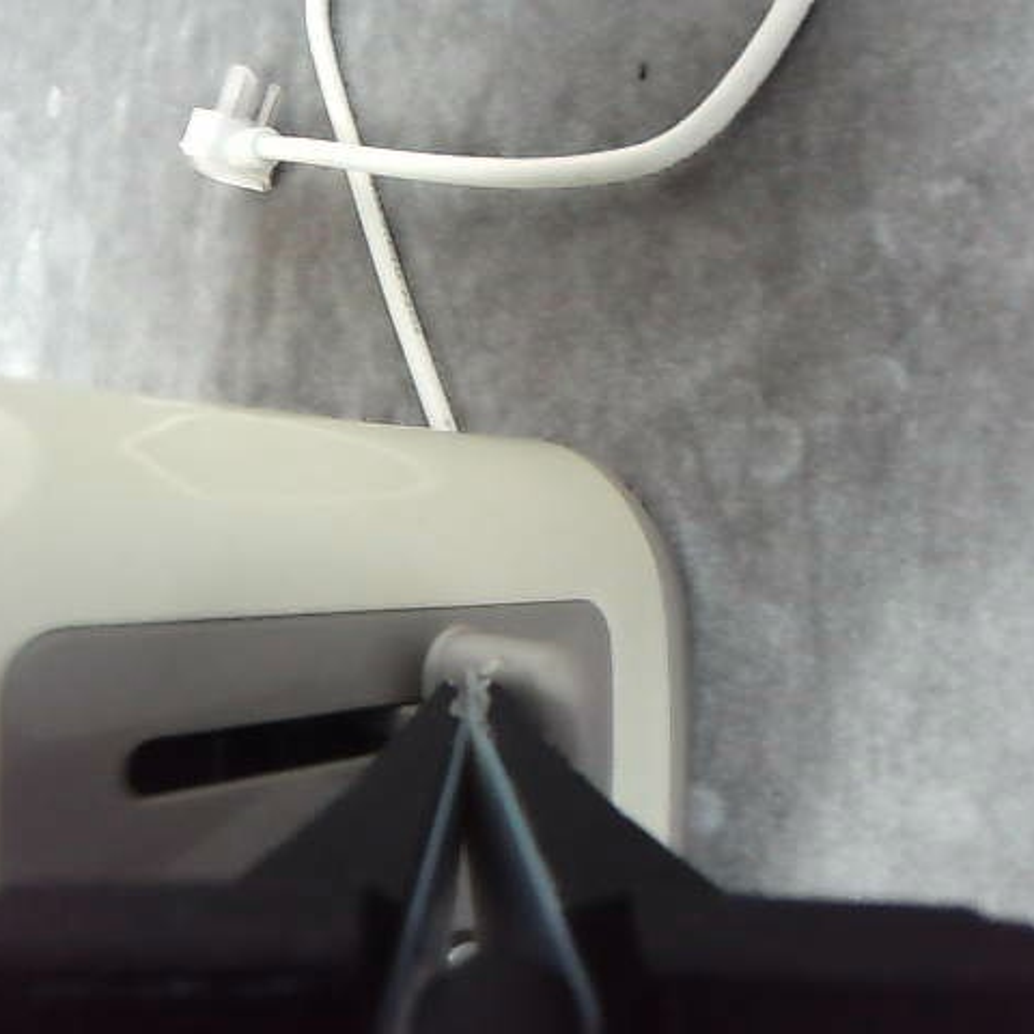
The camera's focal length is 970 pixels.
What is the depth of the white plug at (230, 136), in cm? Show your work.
Real span ≈ 3.9 cm
Opposite edges: (221, 181), (244, 67)
Span in pixels = √((244 - 221)² + (181 - 67)²) = 116 px
Depth = focal length × real span / span in pixels = 970 × 3.9 / 116 = 32.6 cm
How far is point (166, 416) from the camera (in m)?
0.142
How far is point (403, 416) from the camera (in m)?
0.302
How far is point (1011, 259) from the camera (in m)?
0.179
